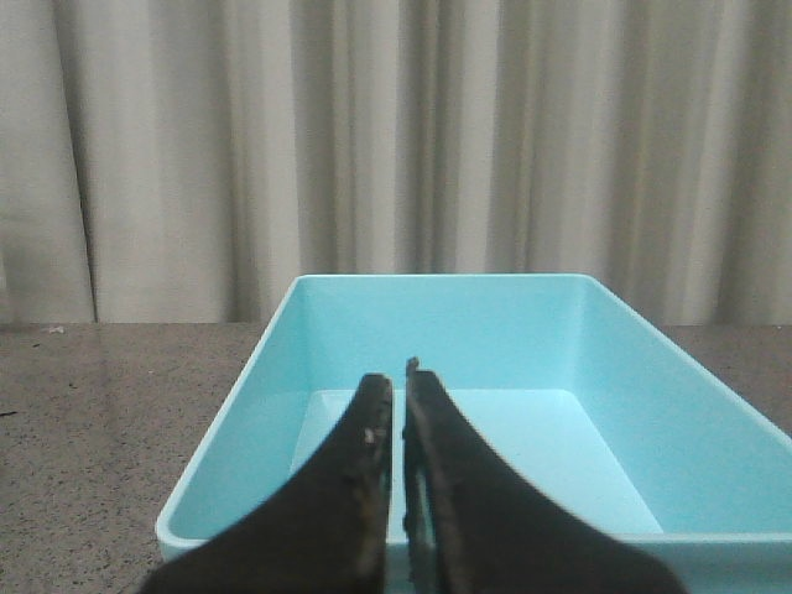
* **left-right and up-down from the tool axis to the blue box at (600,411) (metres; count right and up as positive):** (0.151, -0.177)
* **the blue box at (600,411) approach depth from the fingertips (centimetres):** 28.0
